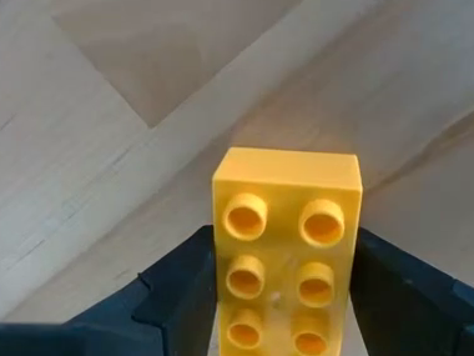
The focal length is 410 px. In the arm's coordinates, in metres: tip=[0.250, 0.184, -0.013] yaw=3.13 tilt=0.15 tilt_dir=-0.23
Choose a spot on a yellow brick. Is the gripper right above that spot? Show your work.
Yellow brick: at (287, 279)
Spot straight below the gripper: (281, 250)
Error right in the picture ~ 0.002 m
Error up in the picture ~ 0.003 m
Picture right, in the arm's axes = (cos(yaw), sin(yaw)) = (cos(3.13), sin(3.13)) = (-1.000, 0.012)
Picture up, in the arm's axes = (-sin(yaw), cos(yaw)) = (-0.012, -1.000)
Move = error right * picture right + error up * picture up = 0.002 * (-1.000, 0.012) + 0.003 * (-0.012, -1.000) = (-0.002, -0.003) m
Target = tip + move = (0.250, 0.184) + (-0.002, -0.003) = (0.248, 0.181) m
Length of the move = sqrt((-0.002)**2 + (-0.003)**2) = 0.004 m
Lined up (within 0.02 m)? 0.004 < 0.02, so yes
